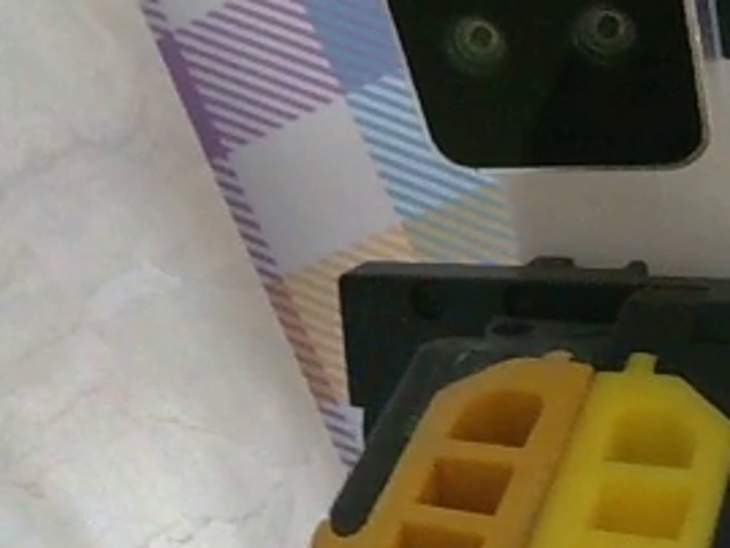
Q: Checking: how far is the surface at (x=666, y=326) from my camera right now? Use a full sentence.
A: Judging by eye, the surface at (x=666, y=326) is 13.9 centimeters from the camera.
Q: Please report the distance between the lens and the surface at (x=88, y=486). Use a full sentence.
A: In camera coordinates, the surface at (x=88, y=486) has a depth of 42.3 centimeters.
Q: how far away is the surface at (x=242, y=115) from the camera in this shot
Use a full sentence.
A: From where the picture was taken, the surface at (x=242, y=115) is about 69.6 centimeters away.
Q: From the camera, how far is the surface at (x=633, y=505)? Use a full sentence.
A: The surface at (x=633, y=505) is at a depth of 11.7 centimeters.
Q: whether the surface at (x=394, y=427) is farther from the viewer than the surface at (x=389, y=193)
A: no
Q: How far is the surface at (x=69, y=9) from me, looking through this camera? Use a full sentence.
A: The surface at (x=69, y=9) lies at roughly 55.5 centimeters from the camera.
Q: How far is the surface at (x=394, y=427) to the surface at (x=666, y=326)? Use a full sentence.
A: Measured point to point, the surface at (x=394, y=427) and the surface at (x=666, y=326) are 3.8 centimeters apart.
